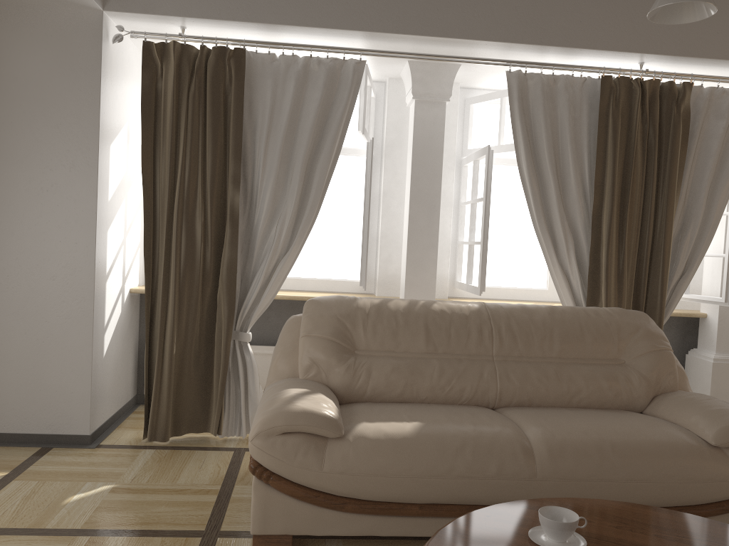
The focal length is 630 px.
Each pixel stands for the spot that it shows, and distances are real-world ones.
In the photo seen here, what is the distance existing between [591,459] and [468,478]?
0.47m

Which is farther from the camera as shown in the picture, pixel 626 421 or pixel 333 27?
pixel 333 27

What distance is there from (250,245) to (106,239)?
790 millimetres

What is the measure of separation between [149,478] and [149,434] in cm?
52

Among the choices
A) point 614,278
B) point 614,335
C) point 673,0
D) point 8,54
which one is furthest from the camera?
point 614,278

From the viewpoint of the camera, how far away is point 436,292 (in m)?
4.41

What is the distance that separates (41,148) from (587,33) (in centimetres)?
300

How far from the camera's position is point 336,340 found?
2846 millimetres

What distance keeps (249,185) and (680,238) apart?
259 cm

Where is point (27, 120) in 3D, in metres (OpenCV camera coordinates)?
(-1.75, -0.79, 3.28)

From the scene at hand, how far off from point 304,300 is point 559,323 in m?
1.71

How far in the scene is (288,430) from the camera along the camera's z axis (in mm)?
2267

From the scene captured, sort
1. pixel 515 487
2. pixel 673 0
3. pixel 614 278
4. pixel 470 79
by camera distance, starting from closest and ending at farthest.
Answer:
pixel 673 0, pixel 515 487, pixel 614 278, pixel 470 79

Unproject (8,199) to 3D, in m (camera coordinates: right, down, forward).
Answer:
(-1.85, -0.38, 3.29)

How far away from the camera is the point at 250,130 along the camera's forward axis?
140 inches

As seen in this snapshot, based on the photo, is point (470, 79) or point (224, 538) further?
point (470, 79)

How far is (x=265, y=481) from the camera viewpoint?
7.45ft

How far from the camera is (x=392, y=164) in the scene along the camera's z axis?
4342 mm

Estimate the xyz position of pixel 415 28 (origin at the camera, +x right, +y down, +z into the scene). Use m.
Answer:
(0.28, -1.33, 3.42)

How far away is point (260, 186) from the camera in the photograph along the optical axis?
11.7 ft

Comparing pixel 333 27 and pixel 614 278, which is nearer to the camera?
pixel 333 27

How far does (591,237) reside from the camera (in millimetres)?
3669

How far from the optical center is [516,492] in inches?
91.3
